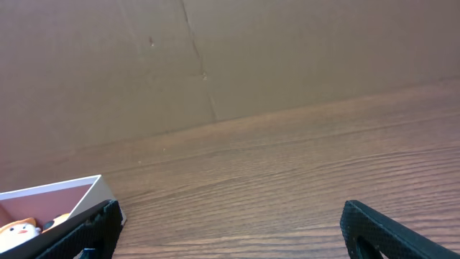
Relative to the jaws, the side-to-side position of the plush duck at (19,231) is 311 millimeters to the left.
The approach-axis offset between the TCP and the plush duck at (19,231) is 175 millimeters.
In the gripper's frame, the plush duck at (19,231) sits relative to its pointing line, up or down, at 210 millimeters down.
